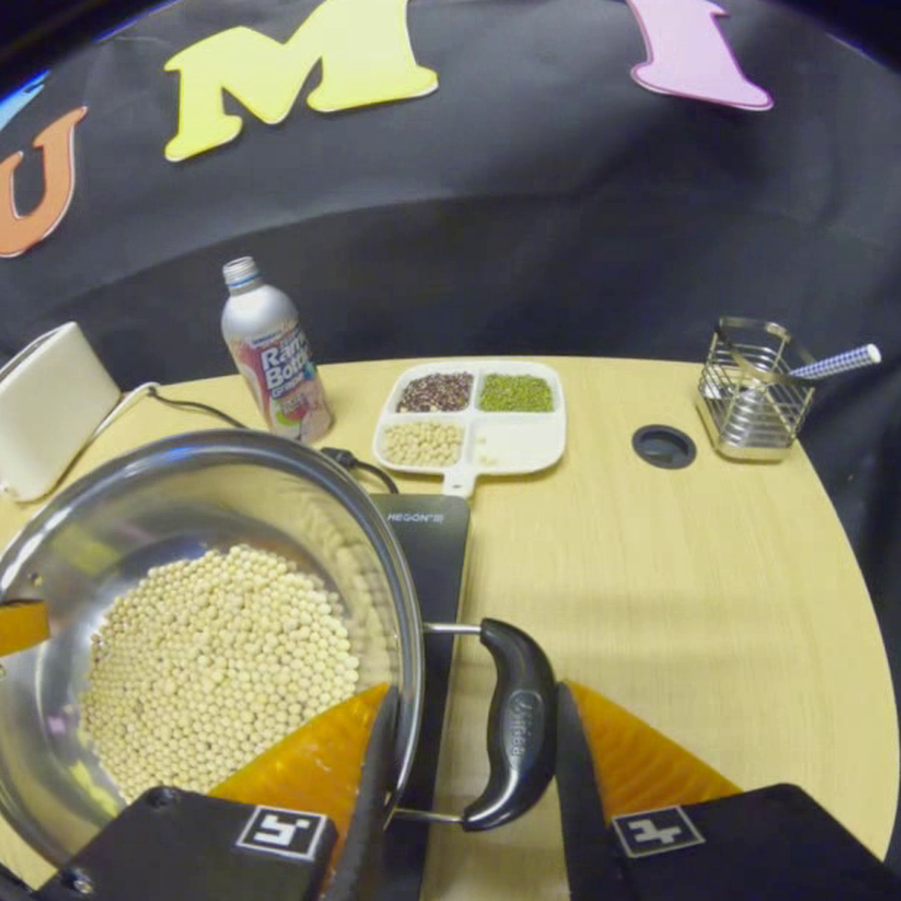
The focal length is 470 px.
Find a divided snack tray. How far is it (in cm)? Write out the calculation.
Position in the image: (512, 438)
Opposite edges: (376, 428), (564, 428)
Size in the image = 564 - 376 = 188 px
Actual size ~ 15.7 cm
Depth = focal length * actual size / size in the image = 470 * 15.7 / 188 = 39.2 cm
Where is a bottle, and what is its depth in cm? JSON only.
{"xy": [266, 336], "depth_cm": 31.2}
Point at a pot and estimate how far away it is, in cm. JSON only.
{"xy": [213, 489], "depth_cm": 22.0}
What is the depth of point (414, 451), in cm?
35.9
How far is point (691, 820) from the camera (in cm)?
6.1
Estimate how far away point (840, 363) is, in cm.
21.3
